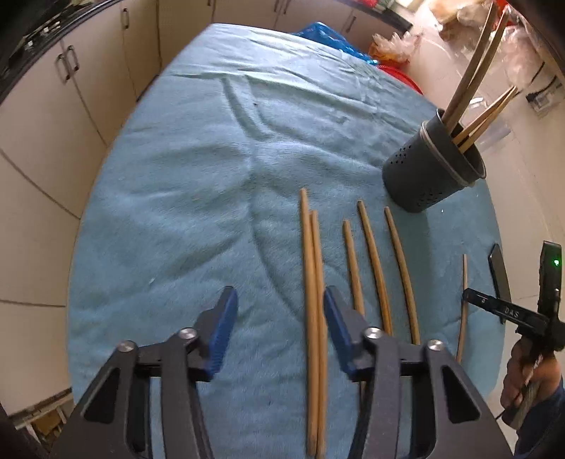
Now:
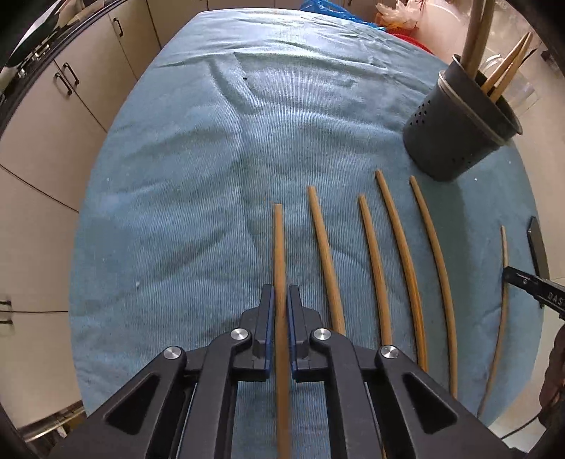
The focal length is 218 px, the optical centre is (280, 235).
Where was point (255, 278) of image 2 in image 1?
[259, 280]
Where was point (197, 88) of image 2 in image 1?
[211, 105]
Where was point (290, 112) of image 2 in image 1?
[293, 142]
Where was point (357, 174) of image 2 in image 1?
[344, 202]
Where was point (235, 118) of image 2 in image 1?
[246, 141]
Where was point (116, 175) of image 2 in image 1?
[130, 175]
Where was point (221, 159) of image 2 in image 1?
[234, 177]
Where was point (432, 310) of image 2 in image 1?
[398, 316]
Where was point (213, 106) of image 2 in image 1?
[226, 126]
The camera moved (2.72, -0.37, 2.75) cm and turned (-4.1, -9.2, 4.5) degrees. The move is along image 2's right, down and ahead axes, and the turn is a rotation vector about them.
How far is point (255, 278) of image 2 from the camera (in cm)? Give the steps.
In image 1: (259, 280)
Lens distortion: small
With the camera's turn undone = (259, 280) rotated by (4.1, 9.2, -4.5) degrees = (297, 264)
Parallax in x = 297 − 255 = 42 px
Pixels from centre = 297 − 280 = 17 px
Depth = (focal length × move right − pixels from centre × move ahead) / parallax = (218 × 2.72 − 17 × 2.75) / 42 = (592.96 − 46.75) / 42 = 546.21 / 42 = 13.0 cm
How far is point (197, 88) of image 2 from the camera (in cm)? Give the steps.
In image 1: (211, 105)
Lens distortion: too large to triangulate
Depth ≈ 16.0 cm
